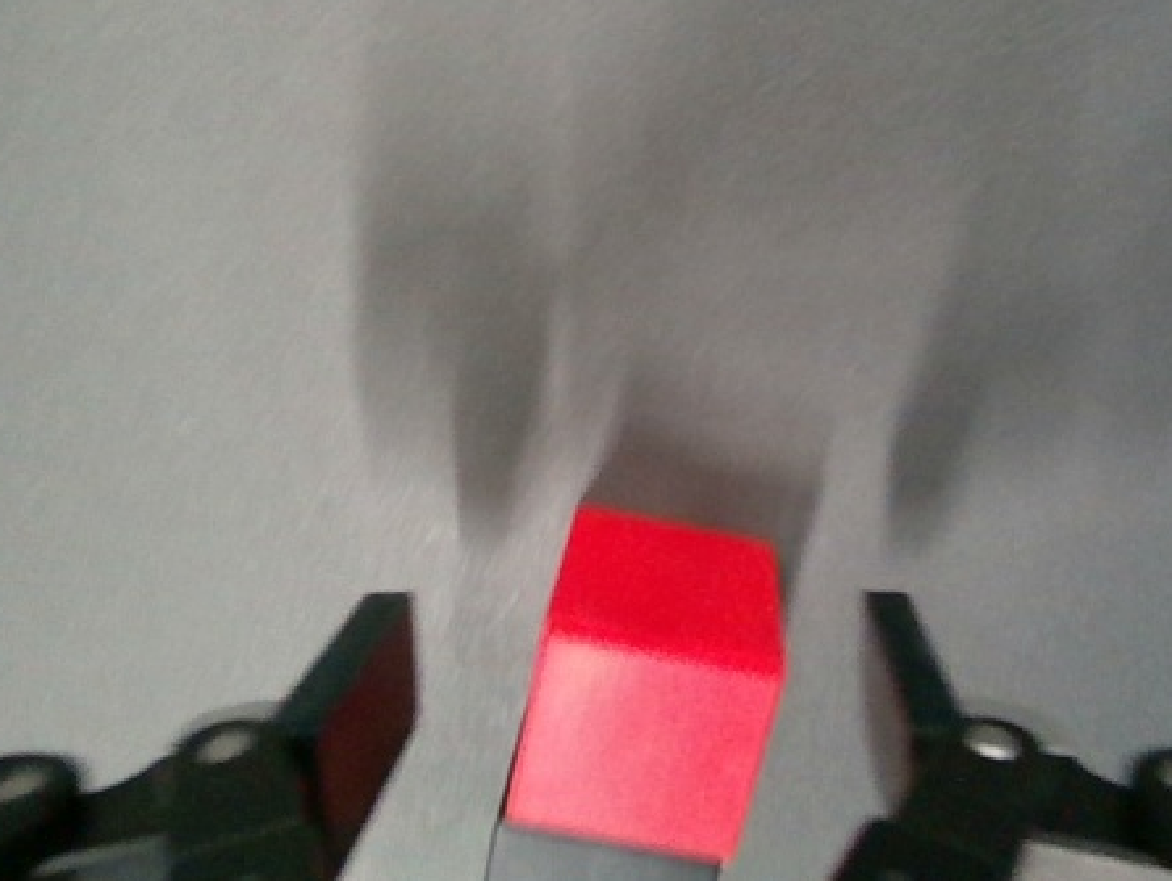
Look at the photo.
Measure the width of the red cube at column 660, row 666 from the image.
=> Roughly 3.2 cm.
Estimate the physical length of the red cube at column 660, row 666 from the picture.
=> around 5.0 cm
